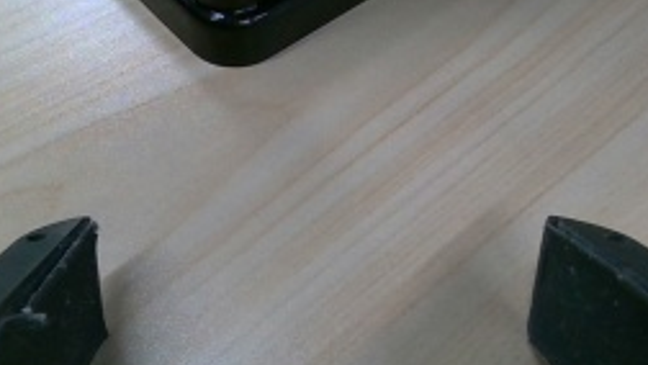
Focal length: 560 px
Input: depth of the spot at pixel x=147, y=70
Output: 5.1 in
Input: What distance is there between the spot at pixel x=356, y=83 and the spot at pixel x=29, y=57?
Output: 3.1 in
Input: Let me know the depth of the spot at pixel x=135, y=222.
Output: 4.3 in
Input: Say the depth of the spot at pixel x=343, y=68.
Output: 5.4 in
